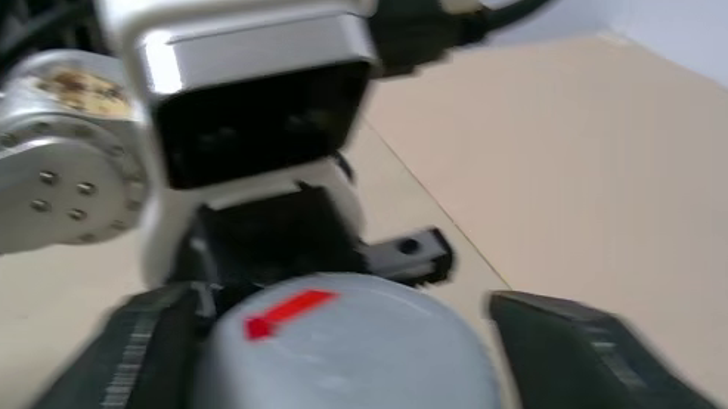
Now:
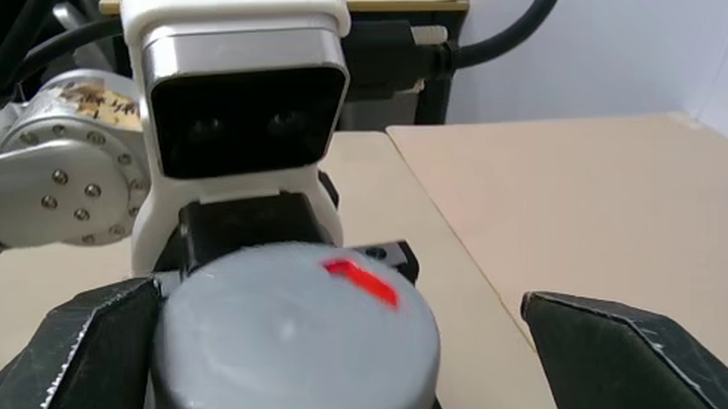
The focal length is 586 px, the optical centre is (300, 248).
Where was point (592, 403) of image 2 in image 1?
on the gripper
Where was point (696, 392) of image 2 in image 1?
on the gripper
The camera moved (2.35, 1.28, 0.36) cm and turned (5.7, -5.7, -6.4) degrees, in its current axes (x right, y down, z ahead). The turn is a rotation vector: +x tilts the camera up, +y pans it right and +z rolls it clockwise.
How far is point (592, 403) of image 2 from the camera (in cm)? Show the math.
In image 1: it moves with the camera, so can't triangulate
Depth: about 8.3 cm
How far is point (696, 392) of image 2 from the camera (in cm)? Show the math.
In image 1: it moves with the camera, so can't triangulate
Depth: about 6.5 cm
